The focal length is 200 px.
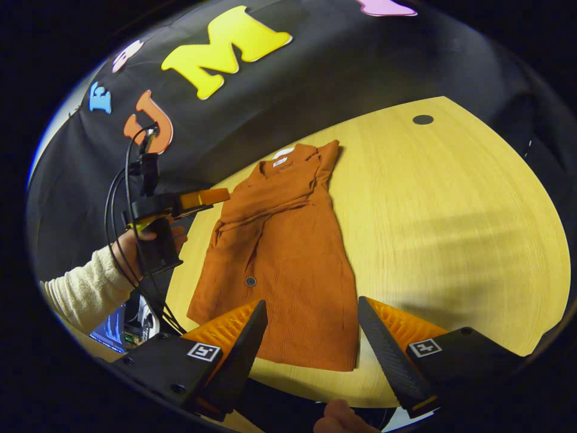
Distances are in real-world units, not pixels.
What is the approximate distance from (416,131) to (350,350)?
0.494 metres

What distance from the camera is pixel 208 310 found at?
0.414m

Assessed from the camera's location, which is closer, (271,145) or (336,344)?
(336,344)

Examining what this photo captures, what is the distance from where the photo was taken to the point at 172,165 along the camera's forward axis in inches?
30.53

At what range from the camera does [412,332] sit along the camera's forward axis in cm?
7.3

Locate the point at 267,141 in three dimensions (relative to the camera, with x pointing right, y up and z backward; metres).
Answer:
(-0.082, 0.313, -0.658)

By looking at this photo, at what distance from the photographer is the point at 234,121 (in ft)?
1.868

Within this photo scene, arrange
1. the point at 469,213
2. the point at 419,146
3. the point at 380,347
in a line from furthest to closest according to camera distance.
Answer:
1. the point at 419,146
2. the point at 469,213
3. the point at 380,347

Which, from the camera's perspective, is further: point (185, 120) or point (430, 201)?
point (185, 120)

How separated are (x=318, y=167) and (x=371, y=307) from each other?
0.378m

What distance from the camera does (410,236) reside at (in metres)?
0.230

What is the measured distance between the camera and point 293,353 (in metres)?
0.218

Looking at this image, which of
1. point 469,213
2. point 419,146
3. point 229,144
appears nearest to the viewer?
point 469,213

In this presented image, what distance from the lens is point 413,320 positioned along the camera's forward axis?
0.086m

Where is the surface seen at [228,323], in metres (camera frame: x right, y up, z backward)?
(-0.042, -0.078, -0.103)

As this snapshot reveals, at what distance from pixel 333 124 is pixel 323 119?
4.1cm

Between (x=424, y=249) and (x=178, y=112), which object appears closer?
(x=424, y=249)

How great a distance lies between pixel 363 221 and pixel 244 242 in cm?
29.4

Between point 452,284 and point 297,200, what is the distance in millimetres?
339

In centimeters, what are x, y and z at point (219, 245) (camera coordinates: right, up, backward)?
(-21.1, -9.6, -55.6)

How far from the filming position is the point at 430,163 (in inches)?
10.50

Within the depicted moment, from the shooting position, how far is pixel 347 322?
210 mm

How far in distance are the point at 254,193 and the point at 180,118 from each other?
45.6cm
